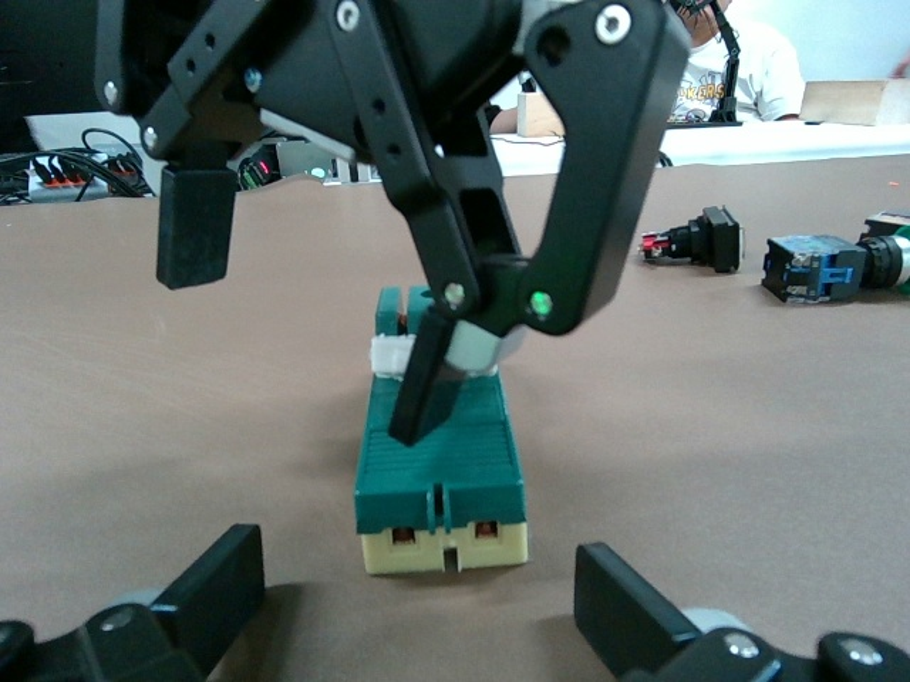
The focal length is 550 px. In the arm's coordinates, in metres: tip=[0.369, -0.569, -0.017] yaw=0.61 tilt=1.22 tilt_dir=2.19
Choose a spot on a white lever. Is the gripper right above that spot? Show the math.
White lever: at (393, 355)
Where the gripper would land: (424, 555)
Error right in the picture ≈ -0.006 m
Error up in the picture ≈ 0.024 m
Picture right, in the arm's axes = (cos(yaw), sin(yaw)) = (cos(0.61), sin(0.61)) = (0.820, 0.573)
Picture up, in the arm's axes = (-sin(yaw), cos(yaw)) = (-0.573, 0.820)
Move = error right * picture right + error up * picture up = -0.006 * (0.820, 0.573) + 0.024 * (-0.573, 0.820) = (-0.019, 0.016) m
Goal = tip + move = (0.369, -0.569) + (-0.019, 0.016) = (0.350, -0.553) m
Length of the move = sqrt((-0.019)^2 + 0.016^2) = 0.025 m
Lined up (within 0.02 m)? 0.025 >= 0.02, so no
